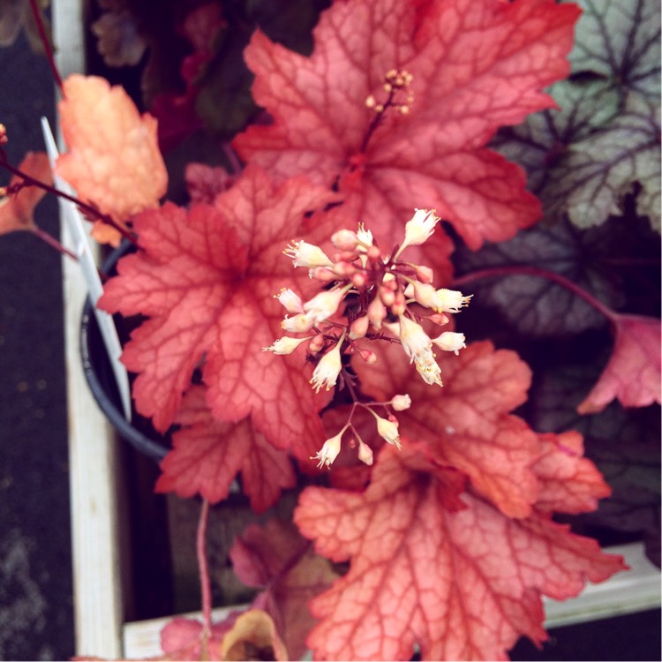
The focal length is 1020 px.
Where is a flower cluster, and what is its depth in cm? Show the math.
Pixel: (369, 315)
Endpoints: (328, 465), (417, 209)
Apparent span = √((417 − 328)² + (465 − 209)²) = 271 px
Physical span ≈ 7.9 cm
Depth = focal length × physical span / apparent span = 1020 × 7.9 / 271 = 29.7 cm
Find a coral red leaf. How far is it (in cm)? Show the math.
Pixel: (221, 308)
Endpoints: (216, 199), (248, 470)
Apparent span = √((248 − 216)² + (470 − 199)²) = 273 px
Physical span ≈ 9.8 cm
Depth = focal length × physical span / apparent span = 1020 × 9.8 / 273 = 36.6 cm
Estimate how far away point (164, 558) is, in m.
0.503
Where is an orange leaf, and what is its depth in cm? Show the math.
Pixel: (109, 150)
Endpoints: (78, 74), (132, 215)
Apparent span = √((132 − 78)² + (215 − 74)²) = 151 px
Physical span ≈ 5.8 cm
Depth = focal length × physical span / apparent span = 1020 × 5.8 / 151 = 39.2 cm
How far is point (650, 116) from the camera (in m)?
0.419
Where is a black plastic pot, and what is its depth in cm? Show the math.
Pixel: (107, 379)
Endpoints: (105, 260), (142, 453)
Apparent span = √((142 − 105)² + (453 − 260)²) = 197 px
Physical span ≈ 8.6 cm
Depth = focal length × physical span / apparent span = 1020 × 8.6 / 197 = 44.5 cm
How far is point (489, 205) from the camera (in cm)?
39.7
